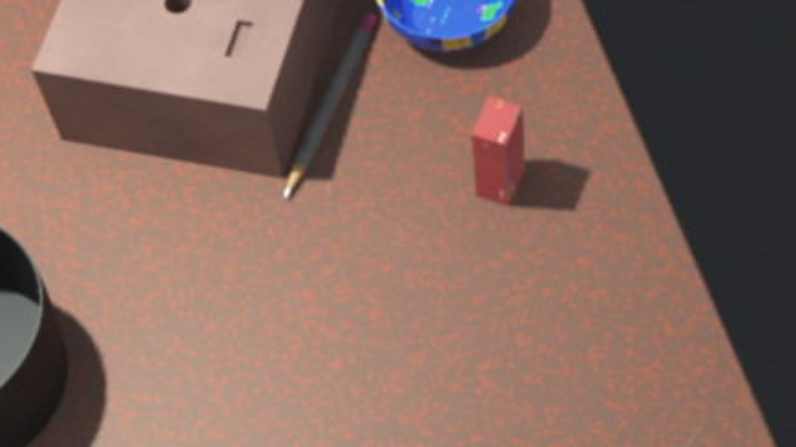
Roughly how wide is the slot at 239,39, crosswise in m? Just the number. 0.010
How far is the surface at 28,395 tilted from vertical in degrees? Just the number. 3
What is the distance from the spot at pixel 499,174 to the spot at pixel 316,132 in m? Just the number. 0.126
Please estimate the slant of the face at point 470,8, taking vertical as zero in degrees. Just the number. 90
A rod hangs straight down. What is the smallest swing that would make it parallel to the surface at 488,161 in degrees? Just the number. 0
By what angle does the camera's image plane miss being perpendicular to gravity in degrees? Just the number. 30
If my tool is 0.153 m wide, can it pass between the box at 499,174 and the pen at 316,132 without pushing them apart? no
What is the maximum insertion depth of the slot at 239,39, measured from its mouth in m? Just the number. 0.005
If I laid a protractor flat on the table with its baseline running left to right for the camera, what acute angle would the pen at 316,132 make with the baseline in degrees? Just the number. 69
